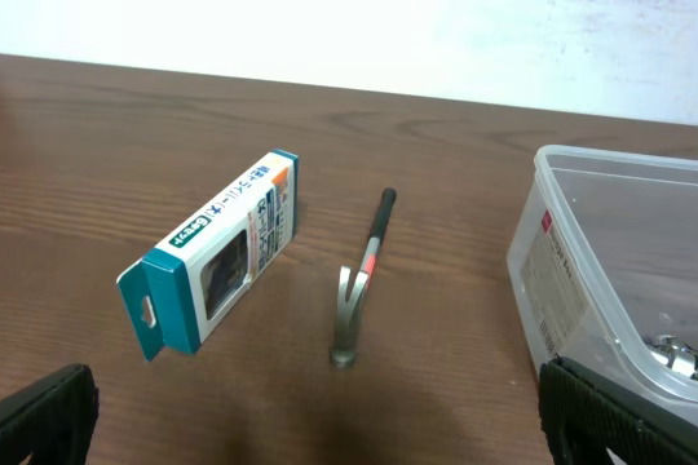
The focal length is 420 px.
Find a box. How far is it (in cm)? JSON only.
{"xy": [182, 286], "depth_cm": 22.4}
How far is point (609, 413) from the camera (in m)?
0.072
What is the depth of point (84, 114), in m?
0.493
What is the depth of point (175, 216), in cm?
36.4
